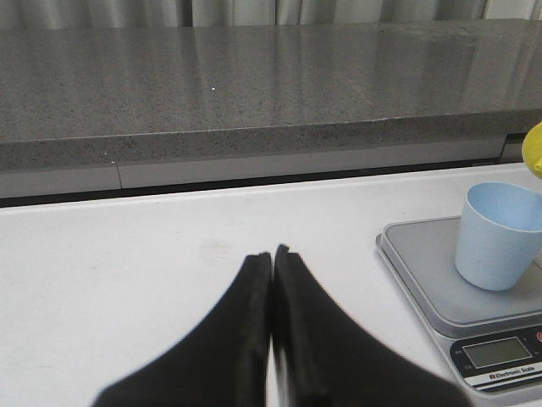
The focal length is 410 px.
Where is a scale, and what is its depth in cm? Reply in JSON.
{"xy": [486, 332], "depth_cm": 36.9}
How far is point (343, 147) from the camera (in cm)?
59.9
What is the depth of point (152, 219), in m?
0.54
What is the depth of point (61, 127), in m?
0.55
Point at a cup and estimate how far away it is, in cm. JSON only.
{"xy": [500, 239], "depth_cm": 34.8}
